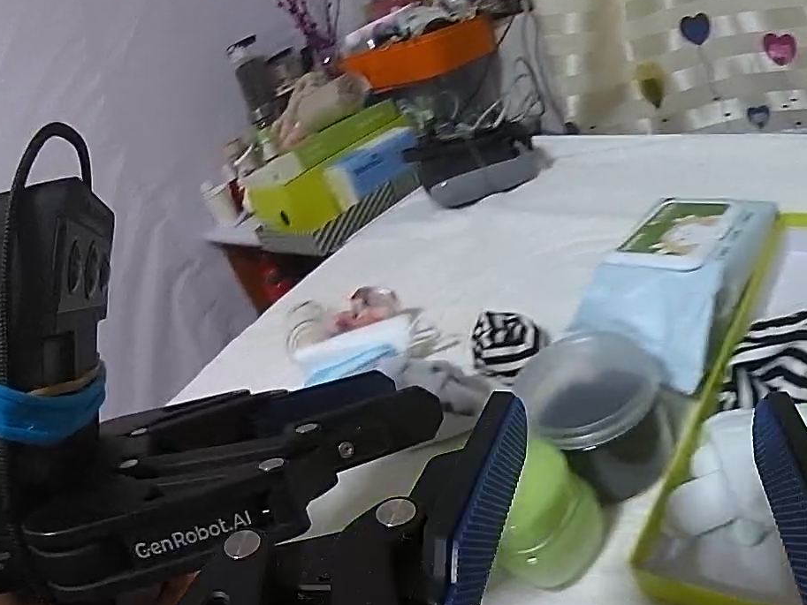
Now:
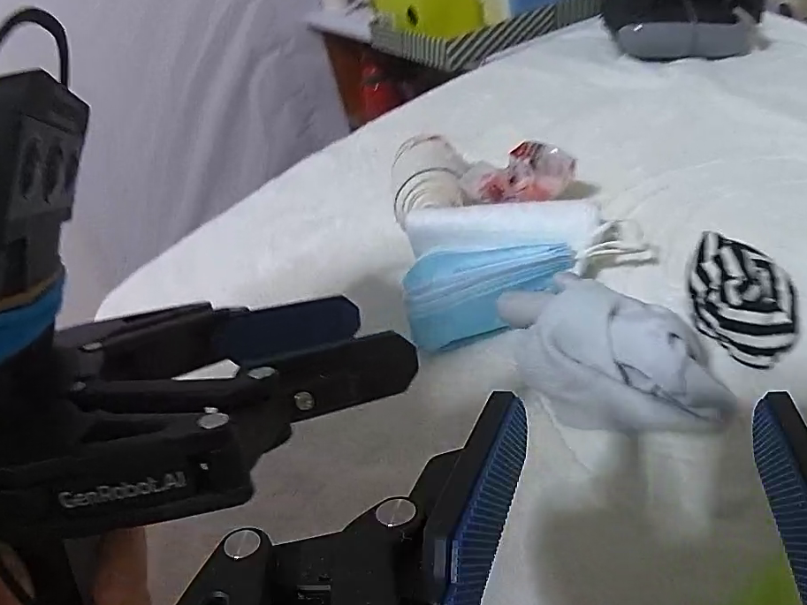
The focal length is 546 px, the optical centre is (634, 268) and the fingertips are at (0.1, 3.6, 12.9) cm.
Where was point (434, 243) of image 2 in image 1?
[314, 365]
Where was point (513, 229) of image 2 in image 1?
[357, 344]
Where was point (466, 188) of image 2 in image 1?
[326, 327]
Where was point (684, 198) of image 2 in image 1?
[477, 297]
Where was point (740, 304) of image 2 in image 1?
[490, 345]
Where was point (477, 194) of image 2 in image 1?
[333, 329]
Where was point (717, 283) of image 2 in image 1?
[479, 338]
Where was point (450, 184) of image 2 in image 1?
[317, 327]
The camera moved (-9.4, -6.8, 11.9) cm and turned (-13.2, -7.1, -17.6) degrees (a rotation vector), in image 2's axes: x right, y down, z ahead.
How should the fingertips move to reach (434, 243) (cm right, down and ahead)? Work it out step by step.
Match in image 1: (314, 365)
Lens distortion: large, but it has little effect on this depth
Corrected for the turn = (314, 365) rotated by (13.2, 7.1, 17.6) degrees = (402, 153)
Disparity in y = 153 - 243 = -90 px
Pixels from centre = 153 - 268 = -115 px
Depth = (focal length × move down - pixels from centre × move ahead) / disparity = (546 × (-6.8) - (-115) × 11.9) / (-90) = (-3712.8 - (-1368.5)) / (-90) = -2344.3 / (-90) = 26.0 cm
Right of the camera ≈ -10.0 cm
Down from the camera ≈ -1.3 cm
Offset = (right, down, depth) - fingertips = (-10.0, -1.3, 26.0) - (0.1, 3.6, 12.9) = (-10.1, -4.9, 13.1) cm
Would closing now pinch that exact spot? no
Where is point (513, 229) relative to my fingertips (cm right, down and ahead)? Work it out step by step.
Match in image 1: (357, 344)
Lens distortion: large, but it has little effect on this depth
Corrected for the turn = (357, 344) rotated by (13.2, 7.1, 17.6) degrees = (444, 145)
Disparity in y = 145 - 229 = -84 px
Pixels from centre = 145 - 268 = -123 px
Depth = (focal length × move down - pixels from centre × move ahead) / disparity = (546 × (-6.8) - (-123) × 11.9) / (-84) = (-3712.8 - (-1463.7)) / (-84) = -2249.1 / (-84) = 26.8 cm
Right of the camera ≈ -6.1 cm
Down from the camera ≈ -2.0 cm
Offset = (right, down, depth) - fingertips = (-6.1, -2.0, 26.8) - (0.1, 3.6, 12.9) = (-6.2, -5.6, 13.9) cm
Would closing now pinch that exact spot? no
